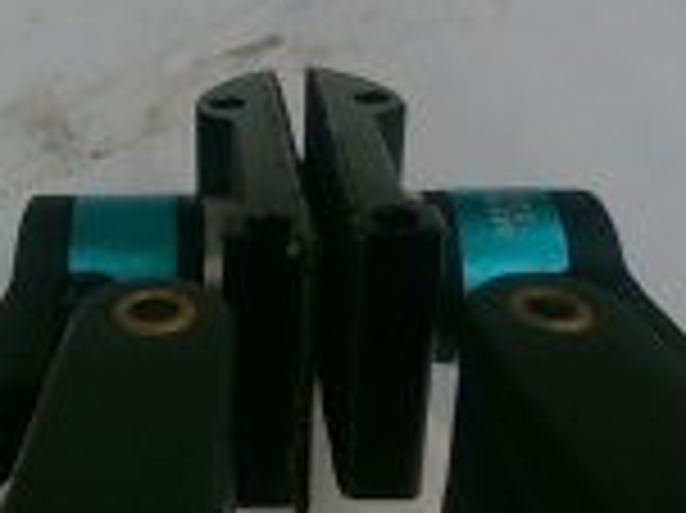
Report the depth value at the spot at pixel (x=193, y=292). It's roughly 7.7 centimetres from the lens.
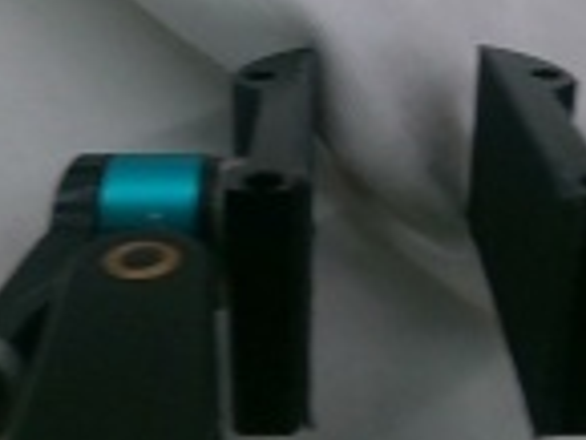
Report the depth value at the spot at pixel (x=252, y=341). It's roughly 8.5 centimetres from the lens.
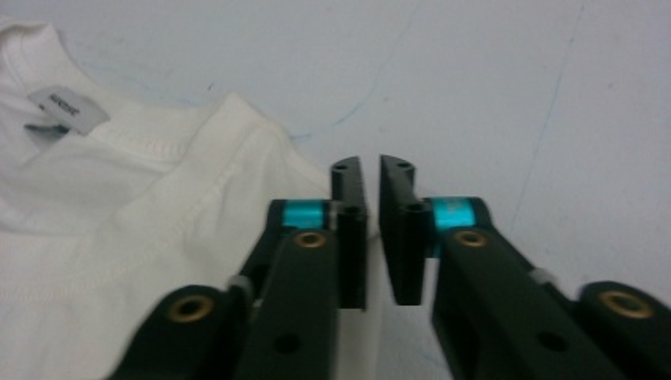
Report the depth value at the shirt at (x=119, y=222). It's roughly 13.8 centimetres from the lens.
